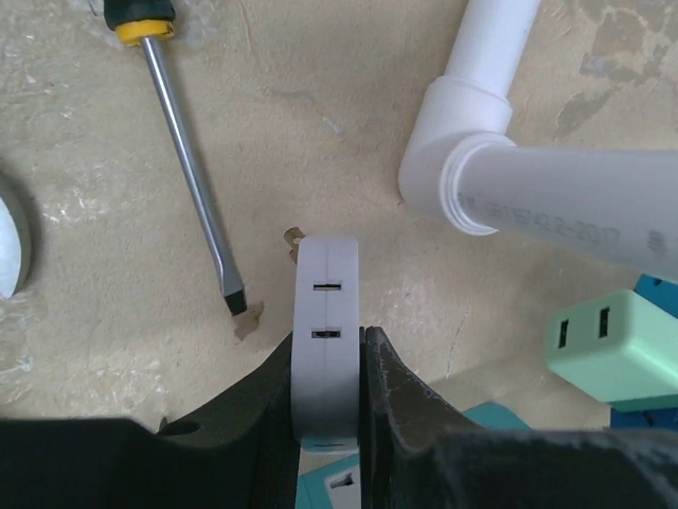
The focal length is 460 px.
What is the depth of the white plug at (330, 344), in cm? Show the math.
True size ≈ 1.6 cm
Edges: (292, 344), (358, 344)
Size in the image = 358 − 292 = 66 px
Distance = focal length × true size ÷ size in the image = 460 × 1.6 ÷ 66 = 11.2 cm
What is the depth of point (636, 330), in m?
0.14
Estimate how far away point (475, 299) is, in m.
0.21
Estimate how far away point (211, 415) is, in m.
0.08
